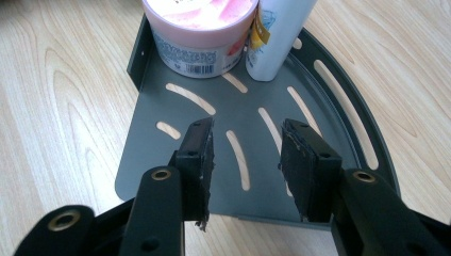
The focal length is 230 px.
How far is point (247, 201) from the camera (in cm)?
20.0
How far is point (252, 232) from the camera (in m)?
0.192
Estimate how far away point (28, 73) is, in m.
0.220
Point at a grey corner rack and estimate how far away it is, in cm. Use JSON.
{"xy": [264, 204], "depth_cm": 20.0}
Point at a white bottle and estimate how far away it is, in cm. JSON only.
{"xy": [282, 14], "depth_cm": 15.6}
